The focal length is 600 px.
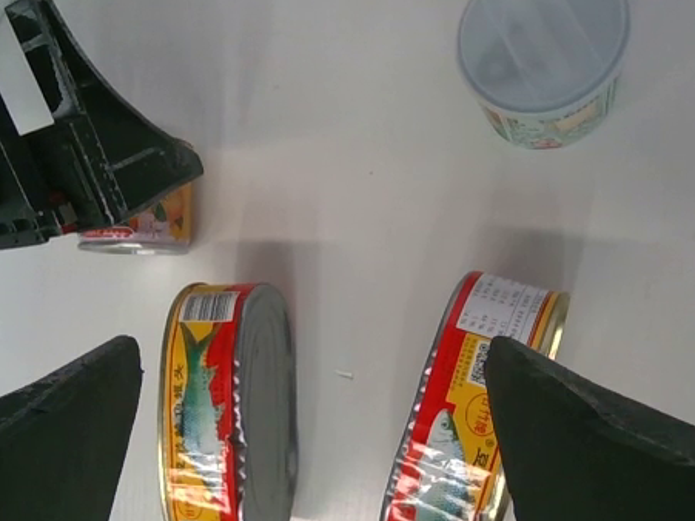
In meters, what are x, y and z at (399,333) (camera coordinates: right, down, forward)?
(0.028, 0.040, 0.329)

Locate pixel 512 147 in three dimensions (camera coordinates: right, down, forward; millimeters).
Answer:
(85, -58, 317)

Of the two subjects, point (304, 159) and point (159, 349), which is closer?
point (304, 159)

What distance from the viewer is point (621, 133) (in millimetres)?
299

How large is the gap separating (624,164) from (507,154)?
55mm

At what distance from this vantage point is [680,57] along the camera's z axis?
0.962 feet

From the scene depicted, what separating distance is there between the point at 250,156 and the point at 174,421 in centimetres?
16.6

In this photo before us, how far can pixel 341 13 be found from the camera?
1.173ft

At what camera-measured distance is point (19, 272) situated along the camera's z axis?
0.432 m

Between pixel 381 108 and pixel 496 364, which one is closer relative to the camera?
pixel 496 364

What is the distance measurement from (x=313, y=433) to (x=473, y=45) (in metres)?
0.219

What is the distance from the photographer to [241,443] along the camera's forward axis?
28.8 cm

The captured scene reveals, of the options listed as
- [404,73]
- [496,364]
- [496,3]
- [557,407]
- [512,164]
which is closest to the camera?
[557,407]

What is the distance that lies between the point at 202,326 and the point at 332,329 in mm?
78

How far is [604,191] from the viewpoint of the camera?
0.983ft

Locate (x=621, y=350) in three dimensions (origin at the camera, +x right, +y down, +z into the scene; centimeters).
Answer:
(13.0, 4.3, 29.1)

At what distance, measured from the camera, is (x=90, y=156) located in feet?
0.843

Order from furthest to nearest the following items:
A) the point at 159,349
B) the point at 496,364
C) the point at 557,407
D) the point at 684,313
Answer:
the point at 159,349 → the point at 684,313 → the point at 496,364 → the point at 557,407

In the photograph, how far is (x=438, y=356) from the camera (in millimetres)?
254

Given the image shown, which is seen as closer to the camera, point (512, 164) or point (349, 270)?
point (512, 164)

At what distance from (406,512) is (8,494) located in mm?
198

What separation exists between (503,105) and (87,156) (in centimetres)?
17.8

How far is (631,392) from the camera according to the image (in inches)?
11.33
